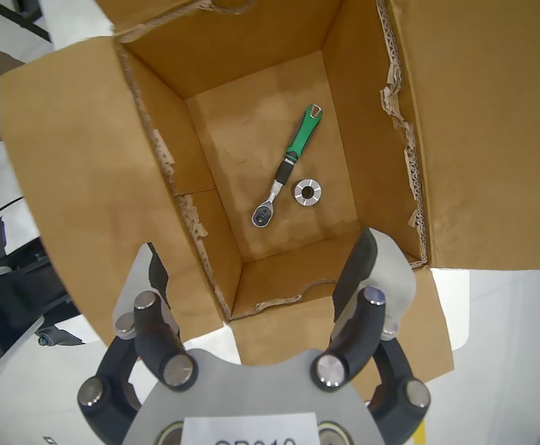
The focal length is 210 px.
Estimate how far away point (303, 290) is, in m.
0.248
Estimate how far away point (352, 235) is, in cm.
35.2
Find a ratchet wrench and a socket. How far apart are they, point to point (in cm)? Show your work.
Ratchet wrench: pixel (288, 162), depth ≈ 32.0 cm
Socket: pixel (308, 192), depth ≈ 31.0 cm
Gap across the image ≈ 5.7 cm
Depth gap = 32.0 - 31.0 = 1.0 cm
Straight-line distance = √(gap across the image² + depth gap²) = √(5.7² + 1.0²) = 5.8 cm
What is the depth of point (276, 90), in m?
0.304
